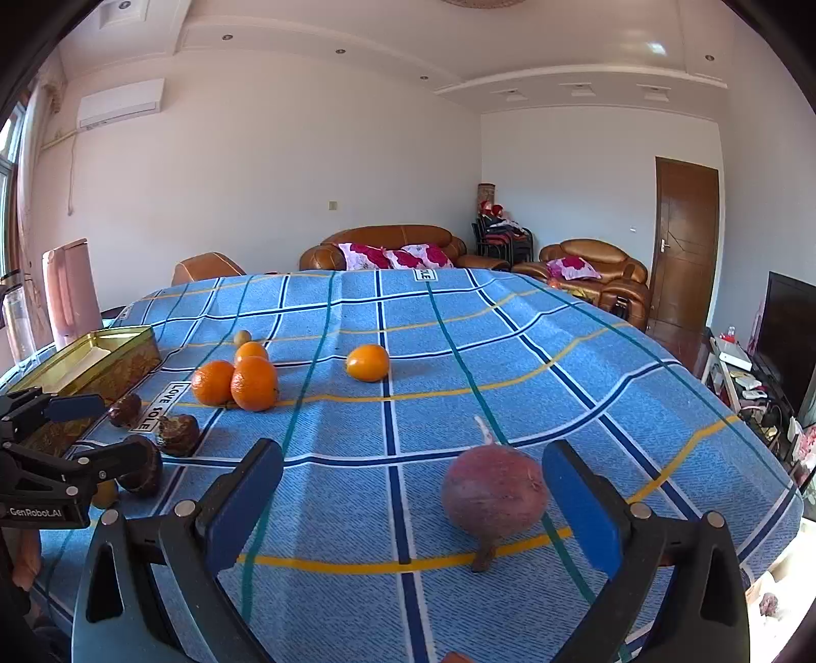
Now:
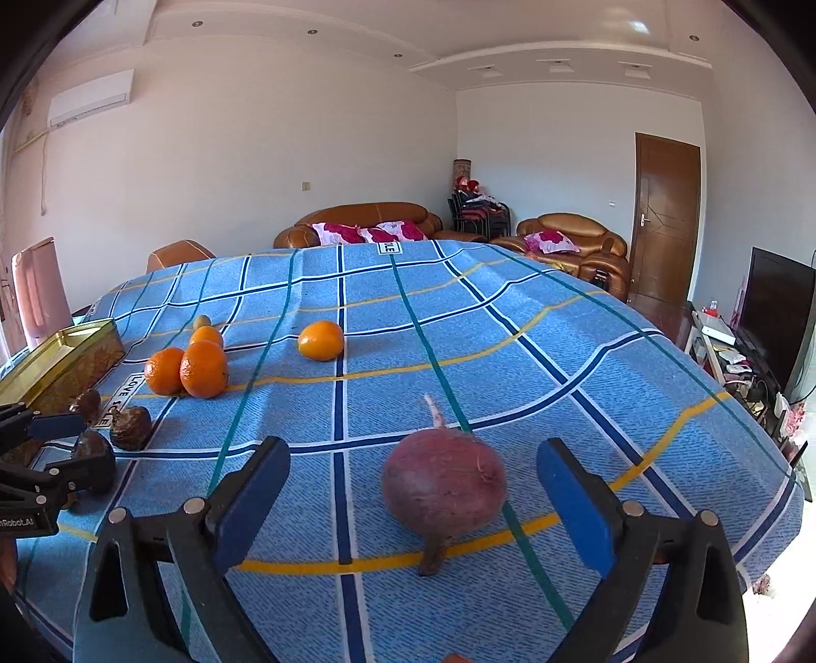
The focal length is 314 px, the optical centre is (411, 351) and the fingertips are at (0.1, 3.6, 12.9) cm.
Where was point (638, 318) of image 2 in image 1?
[659, 349]
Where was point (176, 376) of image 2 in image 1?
[227, 388]
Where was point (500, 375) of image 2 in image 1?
[535, 400]
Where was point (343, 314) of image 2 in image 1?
[384, 338]
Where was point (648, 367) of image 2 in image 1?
[667, 394]
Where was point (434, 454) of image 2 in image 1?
[493, 465]
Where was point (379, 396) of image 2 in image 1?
[426, 416]
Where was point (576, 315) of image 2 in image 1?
[603, 347]
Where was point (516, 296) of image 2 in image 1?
[547, 326]
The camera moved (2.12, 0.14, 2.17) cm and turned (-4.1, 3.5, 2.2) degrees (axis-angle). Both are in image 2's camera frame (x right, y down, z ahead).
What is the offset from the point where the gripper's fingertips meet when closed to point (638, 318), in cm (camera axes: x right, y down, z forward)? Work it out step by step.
Match in image 1: (659, 349)
Lens distortion: too large to triangulate
Depth by eye ≈ 20.4 cm
Right of the camera ≈ 18.3 cm
Down from the camera ≈ -2.6 cm
Offset = (right, down, depth) - fingertips = (18.3, -2.6, 20.4) - (0.1, 3.6, 12.9) = (18.2, -6.2, 7.5) cm
Would closing now pinch that exact spot? no
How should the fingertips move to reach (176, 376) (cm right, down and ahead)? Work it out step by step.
Match in image 1: (227, 388)
Lens distortion: too large to triangulate
Depth by eye ≈ 20.6 cm
Right of the camera ≈ -19.5 cm
Down from the camera ≈ 2.1 cm
Offset = (right, down, depth) - fingertips = (-19.5, 2.1, 20.6) - (0.1, 3.6, 12.9) = (-19.6, -1.5, 7.7) cm
Would closing now pinch that exact spot? no
